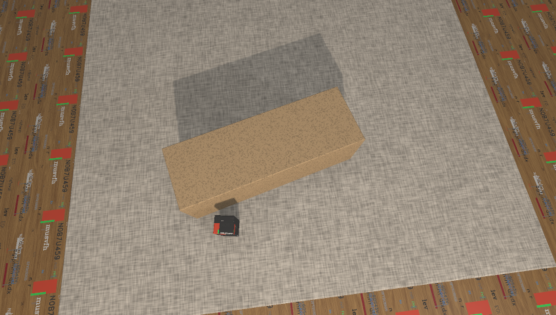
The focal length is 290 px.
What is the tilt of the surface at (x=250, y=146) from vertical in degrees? 90
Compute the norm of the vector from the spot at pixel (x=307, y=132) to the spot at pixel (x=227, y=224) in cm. 14.3
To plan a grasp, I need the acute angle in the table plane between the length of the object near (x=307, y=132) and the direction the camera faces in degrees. 67
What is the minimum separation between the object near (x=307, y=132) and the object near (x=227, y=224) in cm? 1.4
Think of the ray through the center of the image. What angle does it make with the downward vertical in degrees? 18
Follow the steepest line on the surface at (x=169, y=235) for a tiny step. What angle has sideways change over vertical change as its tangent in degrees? 90
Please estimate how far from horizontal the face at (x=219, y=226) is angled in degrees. 0
